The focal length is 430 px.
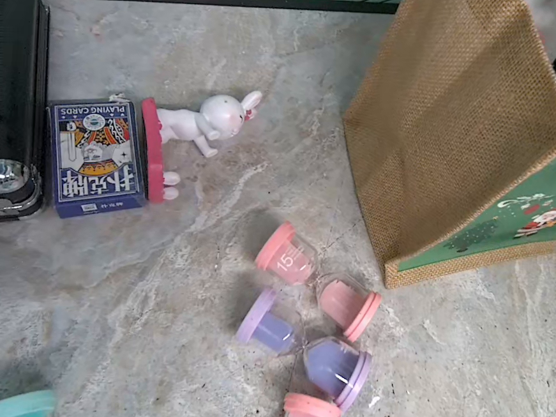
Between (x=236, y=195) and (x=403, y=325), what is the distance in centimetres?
18.9

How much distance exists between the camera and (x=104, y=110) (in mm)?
404

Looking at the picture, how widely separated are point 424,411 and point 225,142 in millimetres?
291

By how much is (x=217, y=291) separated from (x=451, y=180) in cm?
20.6

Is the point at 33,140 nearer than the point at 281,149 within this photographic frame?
Yes

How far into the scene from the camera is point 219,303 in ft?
1.216

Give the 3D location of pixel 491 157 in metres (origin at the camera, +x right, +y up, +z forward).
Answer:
(0.132, 0.030, 0.244)

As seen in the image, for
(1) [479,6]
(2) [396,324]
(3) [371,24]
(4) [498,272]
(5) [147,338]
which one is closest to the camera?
(1) [479,6]

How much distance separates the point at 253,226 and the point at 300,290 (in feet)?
0.224

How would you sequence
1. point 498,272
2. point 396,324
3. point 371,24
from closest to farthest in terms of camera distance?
1. point 396,324
2. point 498,272
3. point 371,24

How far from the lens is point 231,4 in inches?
20.58

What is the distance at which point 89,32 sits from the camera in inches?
18.04

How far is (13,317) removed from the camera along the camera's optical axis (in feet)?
1.149

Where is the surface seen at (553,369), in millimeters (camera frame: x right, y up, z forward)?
(270, -151, 379)

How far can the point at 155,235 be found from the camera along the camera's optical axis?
38.6cm

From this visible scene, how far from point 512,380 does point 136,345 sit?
0.323m

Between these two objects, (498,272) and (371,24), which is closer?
(498,272)

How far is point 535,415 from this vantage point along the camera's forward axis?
0.360 m

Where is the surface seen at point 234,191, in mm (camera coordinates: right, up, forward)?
(-35, 15, 412)

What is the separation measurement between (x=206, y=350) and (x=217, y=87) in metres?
0.238

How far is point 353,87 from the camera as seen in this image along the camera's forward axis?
1.582 ft

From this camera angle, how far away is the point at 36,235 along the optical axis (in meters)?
0.374
